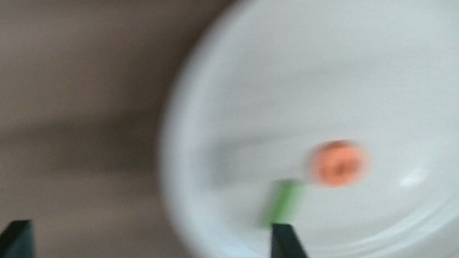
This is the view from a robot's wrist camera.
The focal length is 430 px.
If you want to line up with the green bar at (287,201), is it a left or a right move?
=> right
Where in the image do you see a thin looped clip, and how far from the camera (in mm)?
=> I don't see a thin looped clip.
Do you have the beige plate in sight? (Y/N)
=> Y
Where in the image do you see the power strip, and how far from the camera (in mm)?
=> No power strip in view, so I can't say.
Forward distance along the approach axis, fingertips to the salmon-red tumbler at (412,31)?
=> I don't see any salmon-red tumbler in this image.
